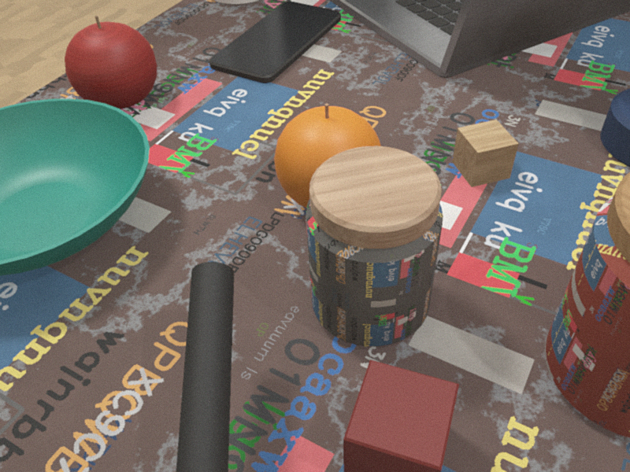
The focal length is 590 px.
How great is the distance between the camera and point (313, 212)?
11.76 inches

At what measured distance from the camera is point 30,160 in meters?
0.465

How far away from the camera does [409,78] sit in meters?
0.550

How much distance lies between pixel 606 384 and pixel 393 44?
16.33 inches

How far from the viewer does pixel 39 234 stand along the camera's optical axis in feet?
1.367

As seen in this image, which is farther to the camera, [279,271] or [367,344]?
[279,271]

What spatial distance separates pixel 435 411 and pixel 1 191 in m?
0.364

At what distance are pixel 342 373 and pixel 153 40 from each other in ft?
1.464

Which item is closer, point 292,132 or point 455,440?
point 455,440

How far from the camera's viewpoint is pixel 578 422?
1.006ft

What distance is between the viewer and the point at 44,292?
38.4cm

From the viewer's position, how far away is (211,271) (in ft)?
0.954

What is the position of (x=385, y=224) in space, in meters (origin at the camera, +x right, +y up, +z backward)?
(0.033, 0.005, -0.277)

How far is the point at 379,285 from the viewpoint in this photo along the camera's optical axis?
298mm

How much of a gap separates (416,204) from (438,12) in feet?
1.319

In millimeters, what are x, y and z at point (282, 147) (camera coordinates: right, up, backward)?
(-22, 59, -394)

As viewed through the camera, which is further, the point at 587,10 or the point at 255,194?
the point at 587,10
